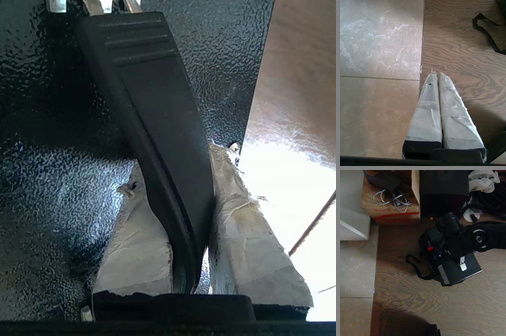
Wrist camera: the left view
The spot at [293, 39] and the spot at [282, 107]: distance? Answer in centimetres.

11.7

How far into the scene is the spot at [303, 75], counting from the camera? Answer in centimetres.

53.7

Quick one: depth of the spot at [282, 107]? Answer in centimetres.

55.3

